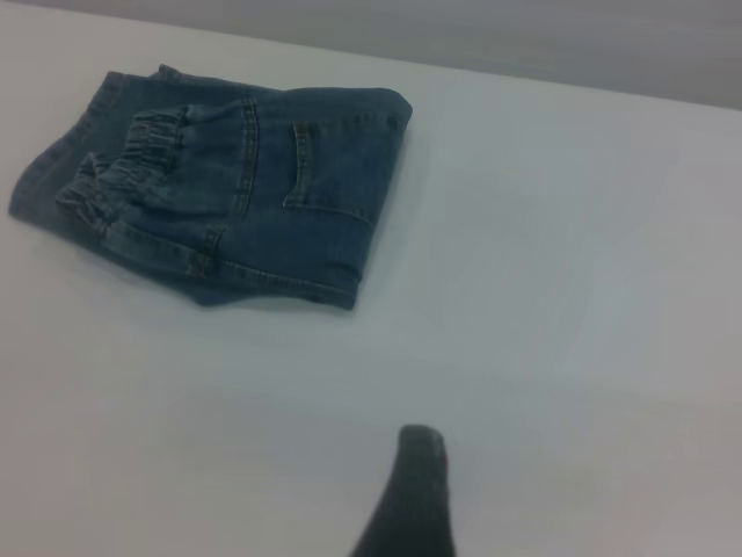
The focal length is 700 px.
Operator: What width must the gripper clear to close on the pocket at (346, 157)? (in cm) Leave out the unit.
Robot: 8.5
Operator: For this image, determine the depth of the pocket at (346, 157). (in cm) Leave out the unit.
Robot: 61.2
